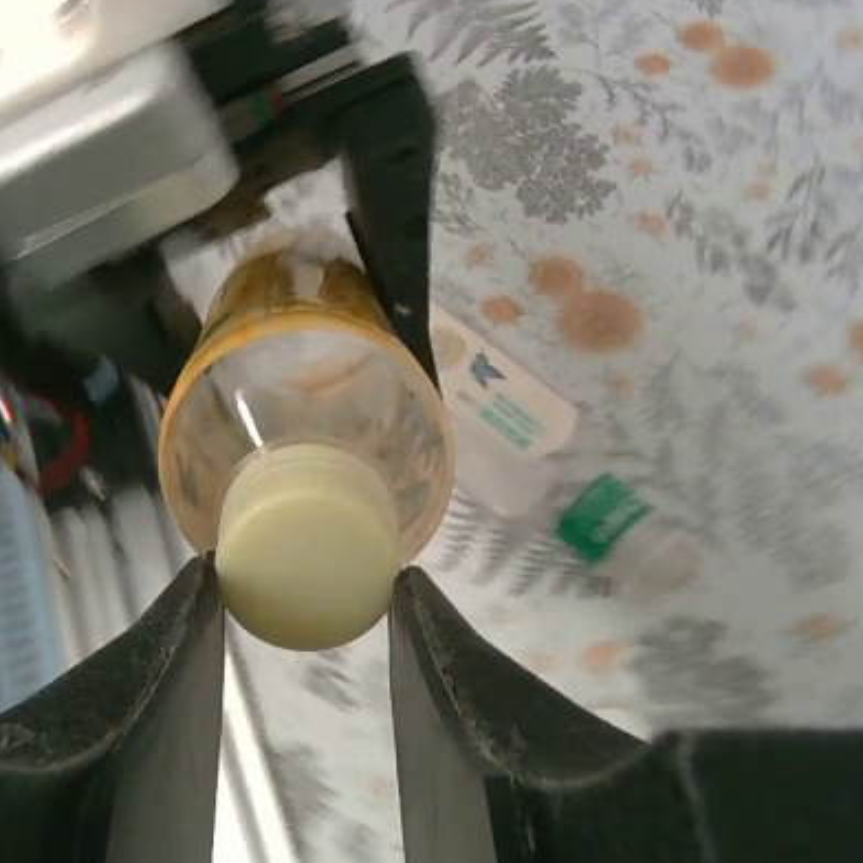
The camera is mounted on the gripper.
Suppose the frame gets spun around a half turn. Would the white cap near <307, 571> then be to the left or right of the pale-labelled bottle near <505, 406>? Right.
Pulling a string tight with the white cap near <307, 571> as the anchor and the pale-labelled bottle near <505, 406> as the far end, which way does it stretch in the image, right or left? Right.
